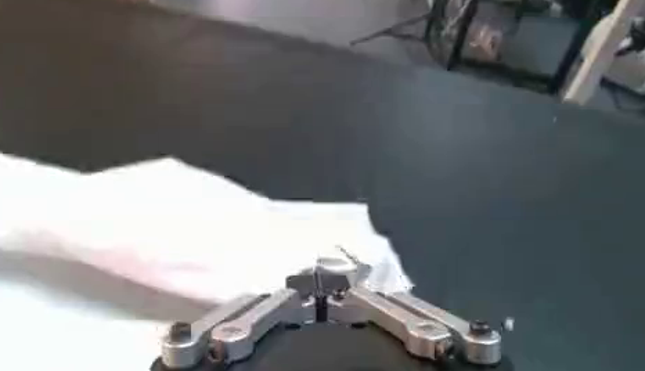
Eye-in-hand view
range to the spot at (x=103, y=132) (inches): 14.1
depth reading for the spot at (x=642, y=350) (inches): 11.2
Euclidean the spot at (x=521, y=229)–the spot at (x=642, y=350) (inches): 4.0
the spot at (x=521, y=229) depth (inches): 13.6
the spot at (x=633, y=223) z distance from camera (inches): 14.6
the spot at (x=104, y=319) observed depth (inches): 9.4
